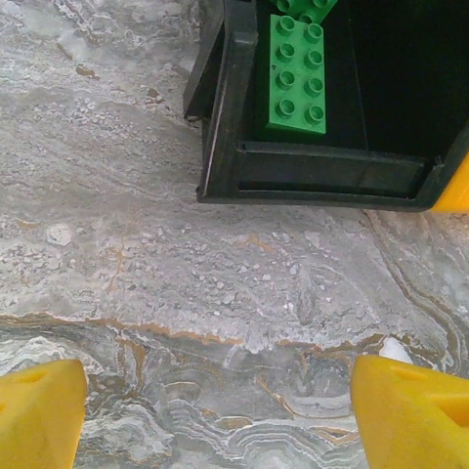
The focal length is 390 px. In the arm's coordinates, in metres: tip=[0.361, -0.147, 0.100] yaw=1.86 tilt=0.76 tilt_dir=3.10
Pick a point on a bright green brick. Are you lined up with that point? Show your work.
Bright green brick: pixel (296, 72)
Where the gripper would land if lowered vertically: (162, 360)
Gap right in the image ≈ 0.061 m
Gap up in the image ≈ 0.142 m
Image right, in the arm's axes = (cos(yaw), sin(yaw)) = (cos(1.86), sin(1.86)) = (-0.285, 0.958)
Image up, in the arm's axes = (-sin(yaw), cos(yaw)) = (-0.958, -0.285)
Move = gap right × image right + gap up × image up = 0.061 × (-0.285, 0.958) + 0.142 × (-0.958, -0.285) = (-0.153, 0.018) m
New position = tip + move = (0.361, -0.147) + (-0.153, 0.018) = (0.208, -0.129) m
Distance to move = √((-0.153)² + 0.018²) = 0.154 m
Lined up (within 0.02 m)? 0.154 ≥ 0.02, so no
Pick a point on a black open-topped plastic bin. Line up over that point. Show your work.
Black open-topped plastic bin: pixel (417, 72)
Where the gripper would land if lowered vertically: (162, 360)
Gap right in the image ≈ 0.115 m
Gap up in the image ≈ 0.136 m
Image right, in the arm's axes = (cos(yaw), sin(yaw)) = (cos(1.86), sin(1.86)) = (-0.285, 0.958)
Image up, in the arm's axes = (-sin(yaw), cos(yaw)) = (-0.958, -0.285)
Move = gap right × image right + gap up × image up = 0.115 × (-0.285, 0.958) + 0.136 × (-0.958, -0.285) = (-0.163, 0.071) m
New position = tip + move = (0.361, -0.147) + (-0.163, 0.071) = (0.198, -0.076) m
Distance to move = √((-0.163)² + 0.071²) = 0.178 m
Already lined up (within 0.02 m)? 0.178 ≥ 0.02, so no
